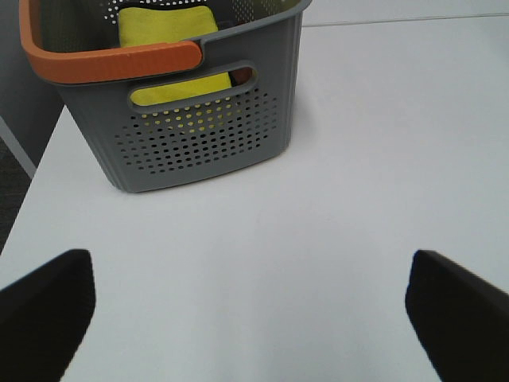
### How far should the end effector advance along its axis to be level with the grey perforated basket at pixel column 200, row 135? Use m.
about 0.295 m

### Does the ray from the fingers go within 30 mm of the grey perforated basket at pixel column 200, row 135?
no

